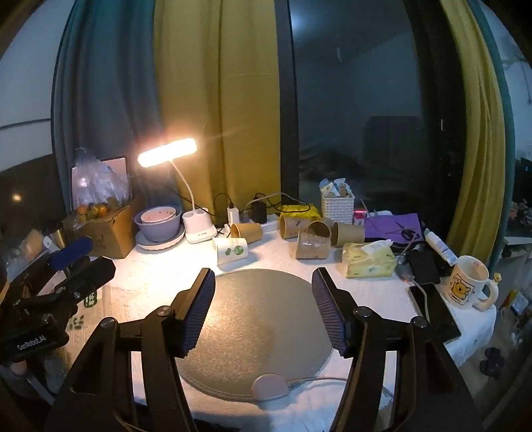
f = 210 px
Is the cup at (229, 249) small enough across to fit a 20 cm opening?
Yes
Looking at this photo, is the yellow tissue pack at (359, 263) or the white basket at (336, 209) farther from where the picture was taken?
white basket
